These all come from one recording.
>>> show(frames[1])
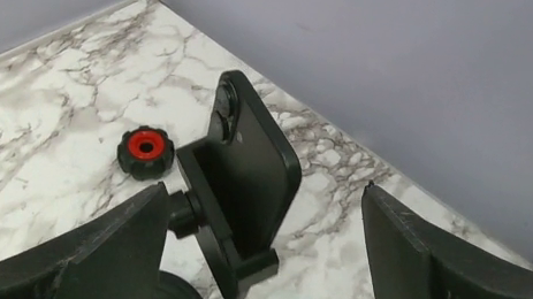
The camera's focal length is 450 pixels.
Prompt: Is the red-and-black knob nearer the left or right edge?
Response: left

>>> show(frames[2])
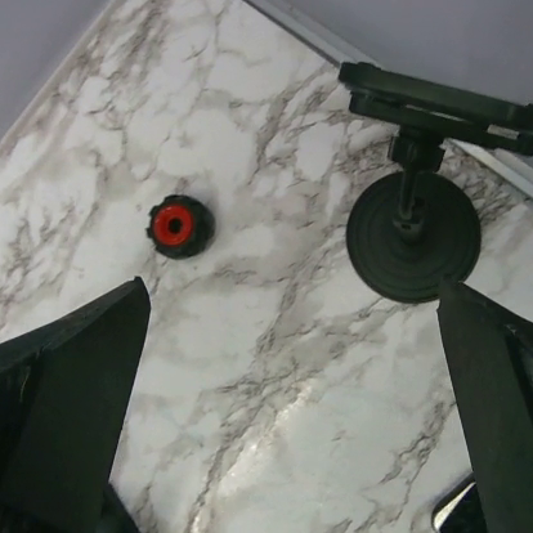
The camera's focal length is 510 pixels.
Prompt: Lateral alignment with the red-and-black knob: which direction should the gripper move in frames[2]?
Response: left

